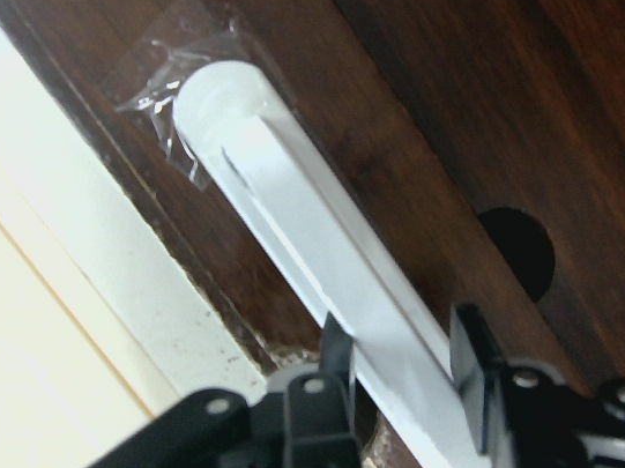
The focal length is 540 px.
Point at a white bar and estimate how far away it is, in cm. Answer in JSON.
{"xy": [239, 128], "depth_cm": 14.6}
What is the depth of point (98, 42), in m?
0.177
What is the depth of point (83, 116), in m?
0.178
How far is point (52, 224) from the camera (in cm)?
18.1
